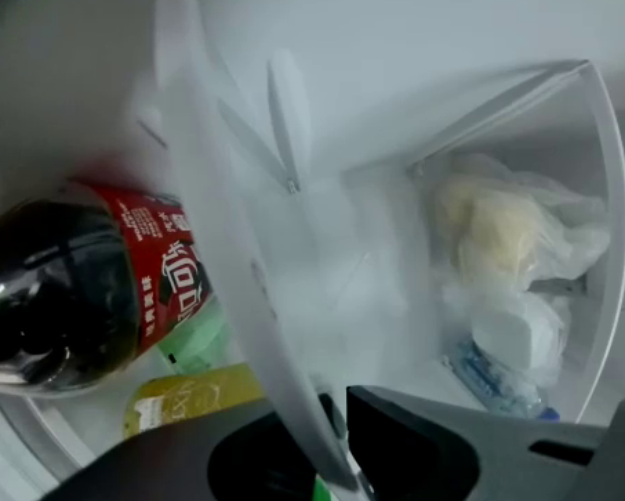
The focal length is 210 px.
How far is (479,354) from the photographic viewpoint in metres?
0.235

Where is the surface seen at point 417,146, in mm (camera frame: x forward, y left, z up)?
(240, -129, 137)

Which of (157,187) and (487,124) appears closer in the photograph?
(157,187)

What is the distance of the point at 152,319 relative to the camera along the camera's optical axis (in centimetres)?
9.5

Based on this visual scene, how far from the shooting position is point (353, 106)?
132 mm

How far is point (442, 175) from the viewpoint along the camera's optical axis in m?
0.276

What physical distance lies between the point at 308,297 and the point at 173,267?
0.223 m

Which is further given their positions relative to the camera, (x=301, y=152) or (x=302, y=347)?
(x=302, y=347)

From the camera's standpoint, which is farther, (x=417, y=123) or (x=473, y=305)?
(x=473, y=305)

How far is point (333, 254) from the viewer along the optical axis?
1.025 feet

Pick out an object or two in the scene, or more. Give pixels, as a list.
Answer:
- cola bottle [79, 289]

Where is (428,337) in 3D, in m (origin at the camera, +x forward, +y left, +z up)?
(0.332, -0.218, -0.160)

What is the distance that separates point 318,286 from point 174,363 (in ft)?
0.706

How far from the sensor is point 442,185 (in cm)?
25.7

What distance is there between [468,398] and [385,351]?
0.169m

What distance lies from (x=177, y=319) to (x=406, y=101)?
0.716 ft

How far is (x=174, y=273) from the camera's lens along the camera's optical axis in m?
0.117

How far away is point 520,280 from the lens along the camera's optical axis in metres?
0.156
